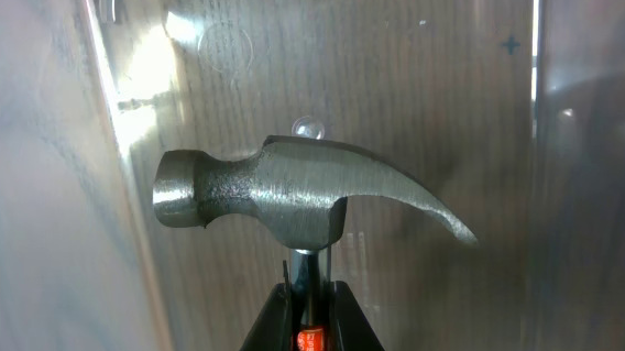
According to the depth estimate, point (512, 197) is 13.8 centimetres from the camera.
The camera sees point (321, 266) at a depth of 8.2 centimetres.
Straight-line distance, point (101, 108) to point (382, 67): 11.4 centimetres.
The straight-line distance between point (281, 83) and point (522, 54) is 8.6 centimetres.
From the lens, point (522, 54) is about 12.6 centimetres away.
